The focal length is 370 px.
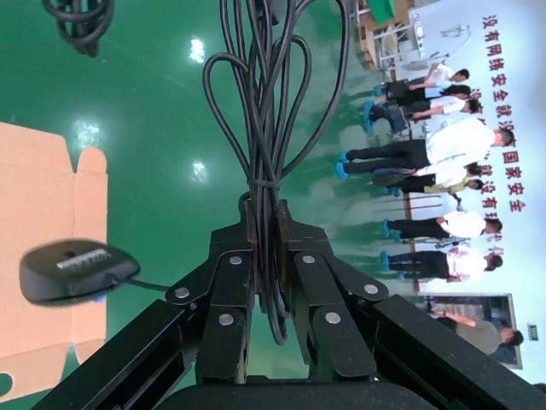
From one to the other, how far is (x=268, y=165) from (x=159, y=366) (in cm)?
7.9

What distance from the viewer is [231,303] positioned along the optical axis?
95mm

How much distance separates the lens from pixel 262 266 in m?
0.142

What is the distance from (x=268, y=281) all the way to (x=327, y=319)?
0.187ft

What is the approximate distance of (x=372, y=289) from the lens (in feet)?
0.341

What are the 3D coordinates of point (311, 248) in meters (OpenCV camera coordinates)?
(0.012, 0.014, 0.123)

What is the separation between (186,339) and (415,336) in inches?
2.20

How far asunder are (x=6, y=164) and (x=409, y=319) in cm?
47.6

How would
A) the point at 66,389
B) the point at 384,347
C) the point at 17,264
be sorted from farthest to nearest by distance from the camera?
the point at 17,264 > the point at 384,347 > the point at 66,389

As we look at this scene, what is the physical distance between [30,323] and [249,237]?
0.420 meters

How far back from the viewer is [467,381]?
0.076m

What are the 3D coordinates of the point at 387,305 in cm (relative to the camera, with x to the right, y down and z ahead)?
(2.9, 2.6, 9.8)

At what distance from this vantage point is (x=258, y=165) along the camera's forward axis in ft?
0.461

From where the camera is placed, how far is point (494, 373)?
7.7 cm

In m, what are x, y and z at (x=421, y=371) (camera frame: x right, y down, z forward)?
(0.034, 0.038, 0.087)

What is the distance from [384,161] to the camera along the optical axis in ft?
10.717

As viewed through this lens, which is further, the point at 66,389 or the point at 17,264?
the point at 17,264

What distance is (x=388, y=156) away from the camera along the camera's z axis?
326.1 centimetres

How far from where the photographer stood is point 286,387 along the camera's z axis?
6.8 cm

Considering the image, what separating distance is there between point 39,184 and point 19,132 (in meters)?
0.066

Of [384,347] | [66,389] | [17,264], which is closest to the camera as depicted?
[66,389]

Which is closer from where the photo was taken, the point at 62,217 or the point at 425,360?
the point at 425,360
